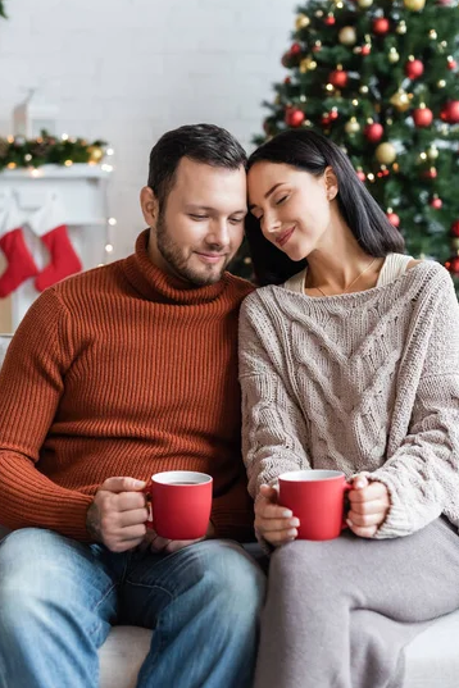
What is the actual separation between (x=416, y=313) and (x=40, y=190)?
2.73 metres

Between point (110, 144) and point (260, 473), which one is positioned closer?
point (260, 473)

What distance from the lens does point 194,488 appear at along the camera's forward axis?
1.42 metres

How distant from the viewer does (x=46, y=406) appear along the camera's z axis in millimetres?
1796

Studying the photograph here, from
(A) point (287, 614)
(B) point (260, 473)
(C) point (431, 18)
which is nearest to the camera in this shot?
(A) point (287, 614)

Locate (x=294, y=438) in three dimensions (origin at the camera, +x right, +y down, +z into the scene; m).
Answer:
(0.11, 0.16, 1.74)

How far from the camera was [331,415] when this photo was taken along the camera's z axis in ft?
5.77

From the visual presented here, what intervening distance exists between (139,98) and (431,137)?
1.67 m

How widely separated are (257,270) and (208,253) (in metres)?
0.20

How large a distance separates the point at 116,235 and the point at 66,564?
125 inches

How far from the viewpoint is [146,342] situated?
1850 mm

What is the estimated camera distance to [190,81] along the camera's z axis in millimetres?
4571

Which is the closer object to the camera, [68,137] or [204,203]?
[204,203]

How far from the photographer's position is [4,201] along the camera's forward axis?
4.17m

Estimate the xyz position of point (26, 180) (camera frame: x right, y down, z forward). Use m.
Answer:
(-0.84, -0.68, 4.15)

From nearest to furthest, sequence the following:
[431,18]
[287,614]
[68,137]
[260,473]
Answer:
[287,614] → [260,473] → [431,18] → [68,137]

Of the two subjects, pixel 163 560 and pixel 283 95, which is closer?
pixel 163 560

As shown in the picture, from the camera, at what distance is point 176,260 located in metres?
1.86

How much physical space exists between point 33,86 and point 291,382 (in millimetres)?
3167

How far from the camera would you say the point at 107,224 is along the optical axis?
437 centimetres

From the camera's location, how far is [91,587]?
5.07ft

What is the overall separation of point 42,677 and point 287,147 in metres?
1.02

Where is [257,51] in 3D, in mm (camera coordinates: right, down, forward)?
(126, -1332, 4579)
